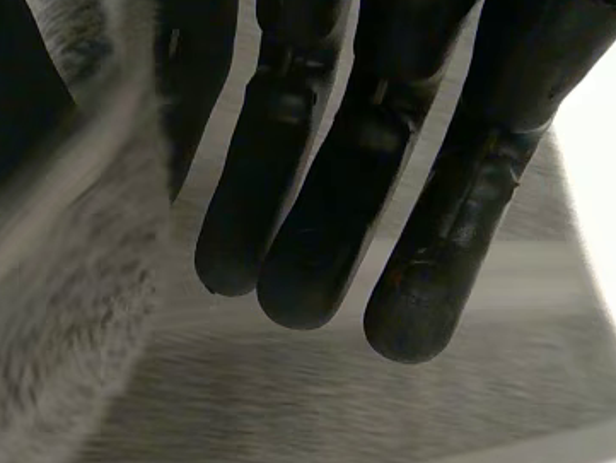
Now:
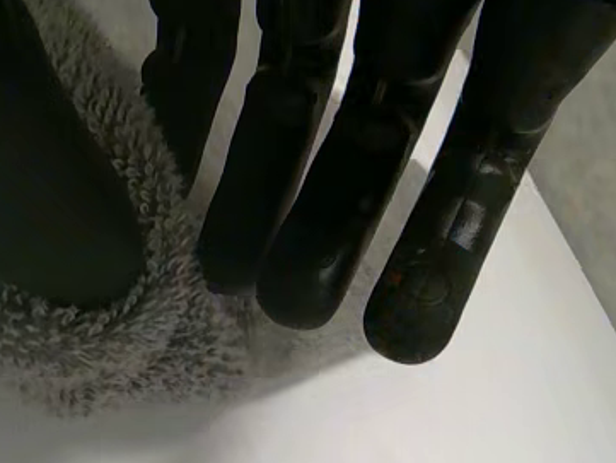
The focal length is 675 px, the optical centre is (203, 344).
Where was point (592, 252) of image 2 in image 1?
out of view
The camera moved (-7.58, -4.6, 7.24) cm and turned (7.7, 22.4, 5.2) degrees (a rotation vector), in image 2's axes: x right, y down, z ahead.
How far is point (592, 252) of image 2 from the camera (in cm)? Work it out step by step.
Same point in image 1: out of view, so can't triangulate
Depth by eye ~ 60.9 cm
